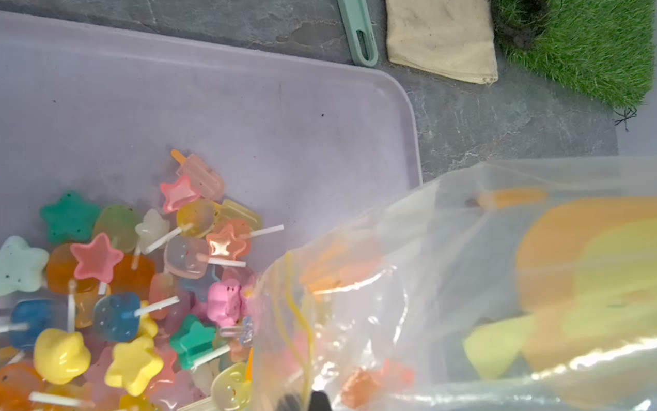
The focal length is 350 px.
camera-to-point at 21,392 distance - 13 cm.
farther item, the point at 78,311 vs the point at 487,153 - The point at 487,153.
estimated depth of the point at 58,310 - 15 cm.
farther from camera (the point at 134,62 vs the point at 290,80) - The point at 290,80.
the point at 85,96 distance from viewpoint - 17 cm.
range the point at 78,311 to the point at 85,96 - 10 cm.
